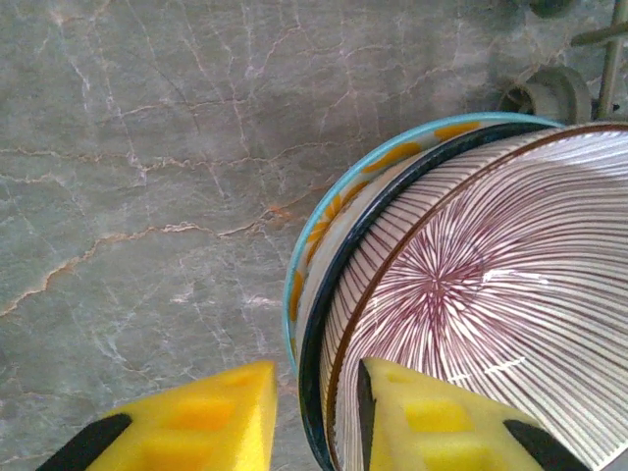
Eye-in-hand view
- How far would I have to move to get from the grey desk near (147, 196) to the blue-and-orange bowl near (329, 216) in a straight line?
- 87 mm
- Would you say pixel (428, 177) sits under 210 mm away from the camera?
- Yes
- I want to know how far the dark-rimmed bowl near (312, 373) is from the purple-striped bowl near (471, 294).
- 76 mm
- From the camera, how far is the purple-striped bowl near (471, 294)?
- 142 mm
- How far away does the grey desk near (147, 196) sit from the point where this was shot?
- 158 mm
